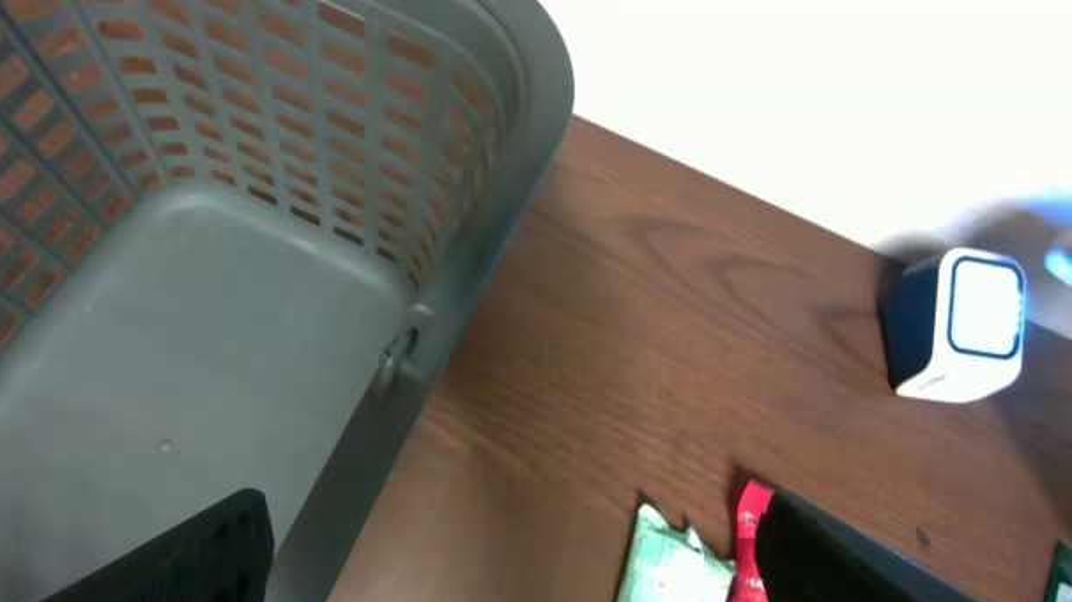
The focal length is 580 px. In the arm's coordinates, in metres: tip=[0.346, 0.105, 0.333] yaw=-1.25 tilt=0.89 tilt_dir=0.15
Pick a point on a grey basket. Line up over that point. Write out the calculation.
Grey basket: at (241, 170)
Going straight down, the gripper lands at: (405, 559)
Offset right in the image: about -0.147 m
Offset up in the image: about 0.266 m
Image right, in the arm's axes = (cos(yaw), sin(yaw)) = (cos(-1.25), sin(-1.25)) = (0.315, -0.949)
Image up, in the arm's axes = (-sin(yaw), cos(yaw)) = (0.949, 0.315)
Move = offset right * image right + offset up * image up = -0.147 * (0.315, -0.949) + 0.266 * (0.949, 0.315) = (0.206, 0.223) m
Goal = tip + move = (0.346, 0.105) + (0.206, 0.223) = (0.552, 0.328) m
Length of the move = sqrt(0.206^2 + 0.223^2) = 0.304 m
Lined up before moving (within 0.02 m)? 0.304 >= 0.02, so no
